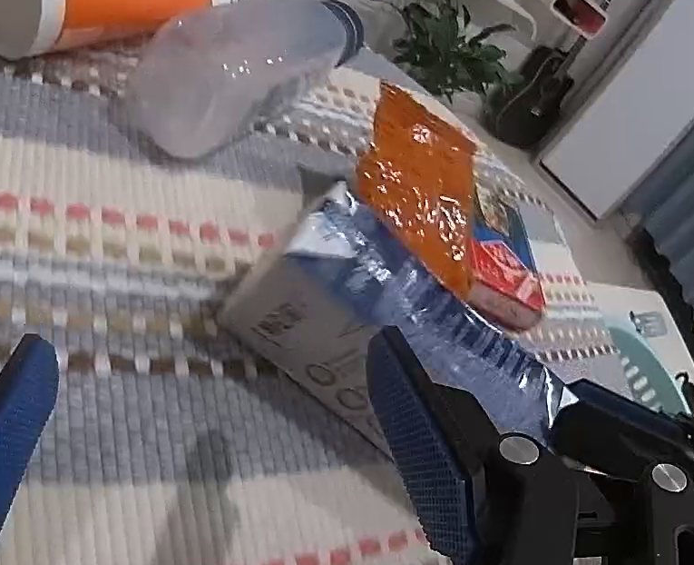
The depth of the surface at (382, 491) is 8 inches.
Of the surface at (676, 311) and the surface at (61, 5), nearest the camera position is the surface at (61, 5).
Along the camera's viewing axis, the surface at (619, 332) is 23 inches out.
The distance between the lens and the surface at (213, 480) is 6 inches.
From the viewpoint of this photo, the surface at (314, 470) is 7 inches away.
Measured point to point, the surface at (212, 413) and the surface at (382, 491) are 3 inches apart.
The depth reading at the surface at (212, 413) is 7 inches.
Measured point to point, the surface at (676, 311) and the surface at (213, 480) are 121 inches apart.
